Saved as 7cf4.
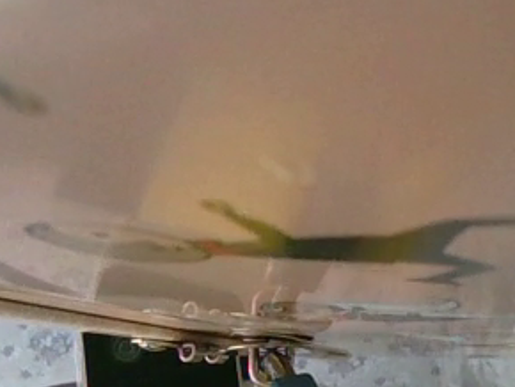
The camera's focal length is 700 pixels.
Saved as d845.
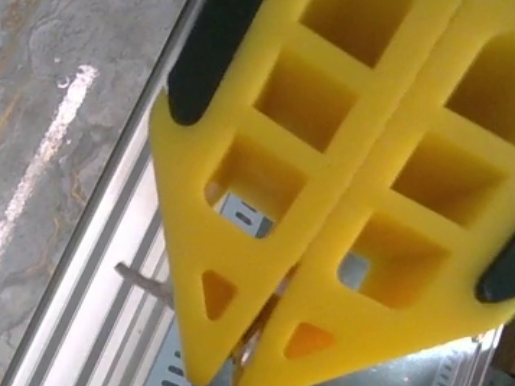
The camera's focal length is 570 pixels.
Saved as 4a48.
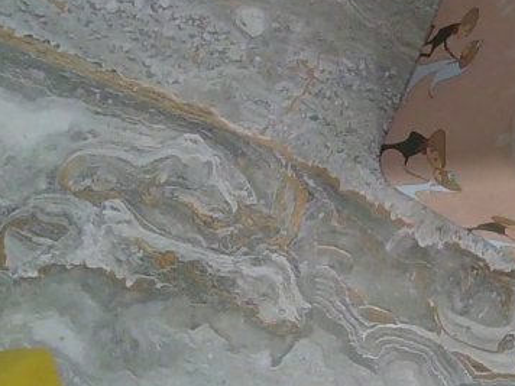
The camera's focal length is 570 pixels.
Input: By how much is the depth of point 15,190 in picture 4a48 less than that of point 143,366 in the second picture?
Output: 19.6 centimetres
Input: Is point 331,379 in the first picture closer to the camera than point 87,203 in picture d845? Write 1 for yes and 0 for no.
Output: 0
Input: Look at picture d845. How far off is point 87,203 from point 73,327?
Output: About 7.6 centimetres
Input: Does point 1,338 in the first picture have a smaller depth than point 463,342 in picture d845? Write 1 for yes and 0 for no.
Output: 0
